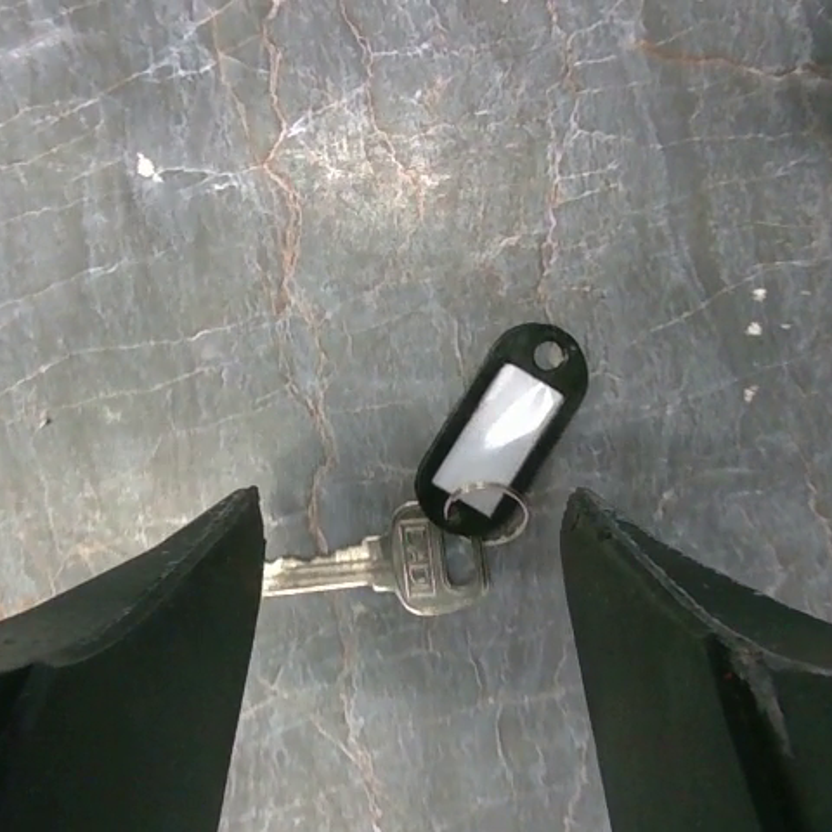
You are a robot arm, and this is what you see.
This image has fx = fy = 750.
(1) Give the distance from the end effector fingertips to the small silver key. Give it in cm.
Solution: 2.1
